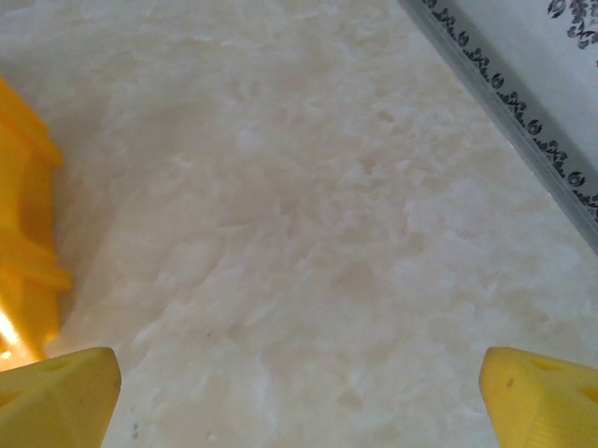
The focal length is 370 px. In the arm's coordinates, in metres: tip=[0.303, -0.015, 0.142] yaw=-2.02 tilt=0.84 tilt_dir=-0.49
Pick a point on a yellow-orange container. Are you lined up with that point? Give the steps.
Yellow-orange container: pixel (32, 279)
Going straight down, the gripper lands at: (290, 372)
Offset right in the image: about -0.132 m
Offset up in the image: about 0.043 m
Image right, in the arm's axes = (cos(yaw), sin(yaw)) = (cos(-2.02), sin(-2.02)) = (-0.434, -0.901)
Image up, in the arm's axes = (-sin(yaw), cos(yaw)) = (0.901, -0.434)
Move = offset right * image right + offset up * image up = -0.132 * (-0.434, -0.901) + 0.043 * (0.901, -0.434) = (0.096, 0.100) m
Goal = tip + move = (0.303, -0.015) + (0.096, 0.100) = (0.399, 0.085) m
Distance to move = sqrt(0.096^2 + 0.100^2) = 0.139 m
Lined up (within 0.02 m)? 0.139 >= 0.02, so no
